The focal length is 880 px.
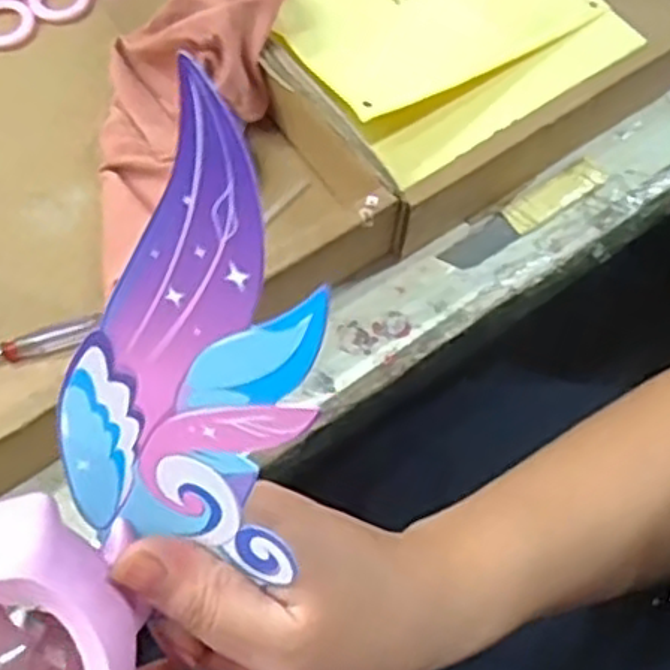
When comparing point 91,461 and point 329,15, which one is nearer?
point 91,461

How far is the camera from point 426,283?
1.567 ft

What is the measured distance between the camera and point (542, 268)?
47.5 cm

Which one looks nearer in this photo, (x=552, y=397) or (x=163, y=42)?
(x=163, y=42)

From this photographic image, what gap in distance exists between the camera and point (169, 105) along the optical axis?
1.634 feet

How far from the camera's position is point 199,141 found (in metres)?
0.19

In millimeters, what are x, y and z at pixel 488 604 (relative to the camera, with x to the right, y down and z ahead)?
(53, 91, 312)

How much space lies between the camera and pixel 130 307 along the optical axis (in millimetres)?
223

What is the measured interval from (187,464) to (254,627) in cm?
5.2

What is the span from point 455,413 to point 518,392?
4.7 cm

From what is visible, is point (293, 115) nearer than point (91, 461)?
No

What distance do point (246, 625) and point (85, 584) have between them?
0.156 feet

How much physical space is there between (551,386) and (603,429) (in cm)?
20.5

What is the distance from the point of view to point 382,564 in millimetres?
293

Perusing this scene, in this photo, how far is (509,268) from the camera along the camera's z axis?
47.9 cm

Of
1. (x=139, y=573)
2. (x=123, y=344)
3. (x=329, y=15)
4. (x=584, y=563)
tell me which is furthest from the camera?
(x=329, y=15)

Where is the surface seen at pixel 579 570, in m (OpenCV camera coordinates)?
(0.089, 0.085, 0.330)

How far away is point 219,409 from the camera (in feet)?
0.77

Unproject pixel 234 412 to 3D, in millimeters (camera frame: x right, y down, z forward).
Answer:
(-26, 19, 232)

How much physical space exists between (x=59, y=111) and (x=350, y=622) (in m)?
0.36

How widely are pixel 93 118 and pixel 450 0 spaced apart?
23.8 cm

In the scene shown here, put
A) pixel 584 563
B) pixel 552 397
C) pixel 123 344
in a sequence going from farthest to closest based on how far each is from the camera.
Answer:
1. pixel 552 397
2. pixel 584 563
3. pixel 123 344

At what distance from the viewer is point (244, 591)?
10.46 inches
